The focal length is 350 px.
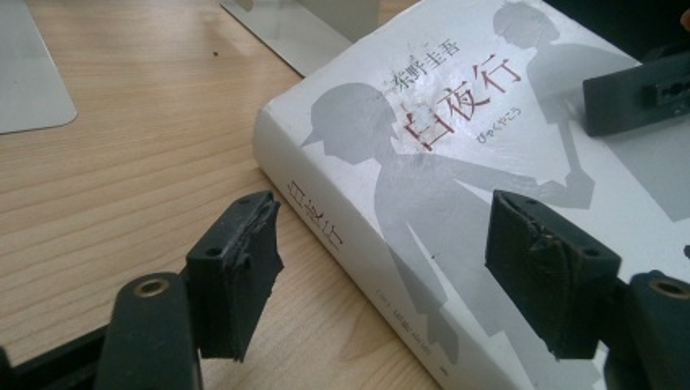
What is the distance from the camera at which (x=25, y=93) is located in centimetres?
17.8

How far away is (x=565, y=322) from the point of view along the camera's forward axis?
6.8 cm

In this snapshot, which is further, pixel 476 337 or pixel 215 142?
pixel 215 142

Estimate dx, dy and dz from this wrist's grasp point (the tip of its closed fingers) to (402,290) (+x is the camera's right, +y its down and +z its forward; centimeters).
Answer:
(1.2, 2.8, 1.9)

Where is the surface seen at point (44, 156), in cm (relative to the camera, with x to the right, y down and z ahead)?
(-13.6, -1.7, 15.8)

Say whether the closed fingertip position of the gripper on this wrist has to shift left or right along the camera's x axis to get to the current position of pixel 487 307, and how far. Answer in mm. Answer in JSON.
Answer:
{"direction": "right", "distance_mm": 40}

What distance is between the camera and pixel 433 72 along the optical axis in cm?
16.6

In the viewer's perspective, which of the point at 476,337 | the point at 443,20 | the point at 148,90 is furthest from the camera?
the point at 148,90

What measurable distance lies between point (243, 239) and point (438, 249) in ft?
0.291

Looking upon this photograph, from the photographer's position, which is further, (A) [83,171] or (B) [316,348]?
(A) [83,171]

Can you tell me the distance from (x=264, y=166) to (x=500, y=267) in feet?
0.403

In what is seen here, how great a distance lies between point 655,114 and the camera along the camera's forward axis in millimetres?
143

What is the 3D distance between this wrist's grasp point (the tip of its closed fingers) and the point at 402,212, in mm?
32

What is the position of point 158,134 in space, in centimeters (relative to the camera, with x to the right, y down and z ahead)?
(-9.9, -3.3, 18.7)

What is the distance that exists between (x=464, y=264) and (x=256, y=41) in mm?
243

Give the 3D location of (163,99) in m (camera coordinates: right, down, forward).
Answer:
(-0.106, -0.056, 0.206)

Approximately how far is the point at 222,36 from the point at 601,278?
289mm

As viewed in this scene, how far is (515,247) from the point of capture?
0.279ft

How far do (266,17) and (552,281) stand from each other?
319 mm

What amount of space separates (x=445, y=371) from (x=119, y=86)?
223 millimetres

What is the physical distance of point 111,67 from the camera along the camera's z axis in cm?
21.2

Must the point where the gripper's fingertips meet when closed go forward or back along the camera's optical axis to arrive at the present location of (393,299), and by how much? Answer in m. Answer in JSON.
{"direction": "forward", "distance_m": 0.023}

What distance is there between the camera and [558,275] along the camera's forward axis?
0.070 metres

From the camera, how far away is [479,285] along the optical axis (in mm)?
128

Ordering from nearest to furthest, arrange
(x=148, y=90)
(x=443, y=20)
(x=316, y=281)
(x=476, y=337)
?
1. (x=476, y=337)
2. (x=316, y=281)
3. (x=443, y=20)
4. (x=148, y=90)

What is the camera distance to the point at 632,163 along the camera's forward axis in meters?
0.146

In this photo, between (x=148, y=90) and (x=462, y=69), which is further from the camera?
(x=148, y=90)
